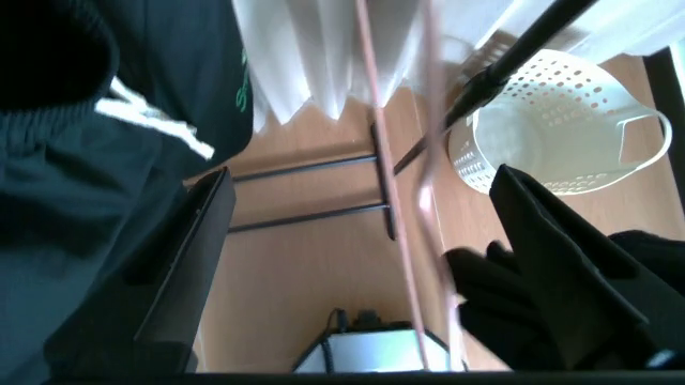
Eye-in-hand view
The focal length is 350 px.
depth of the spot at pixel 43,318 (cm) ... 21.9
depth of the spot at pixel 666,168 (cm) ... 120.8
depth of the spot at pixel 318,163 (cm) ... 120.1
depth of the spot at pixel 406,54 (cm) ... 88.0
depth of the spot at pixel 248,205 (cm) ... 118.1
depth of the spot at pixel 349,67 (cm) ... 99.8
